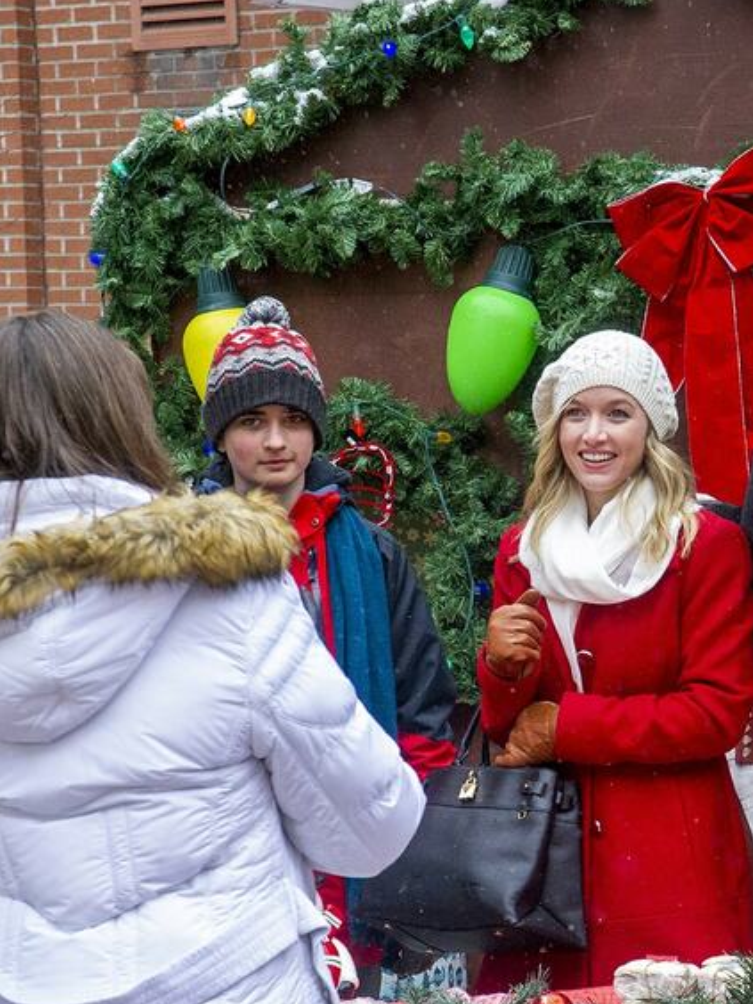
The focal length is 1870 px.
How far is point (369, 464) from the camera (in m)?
5.148
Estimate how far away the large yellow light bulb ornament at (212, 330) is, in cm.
515.6
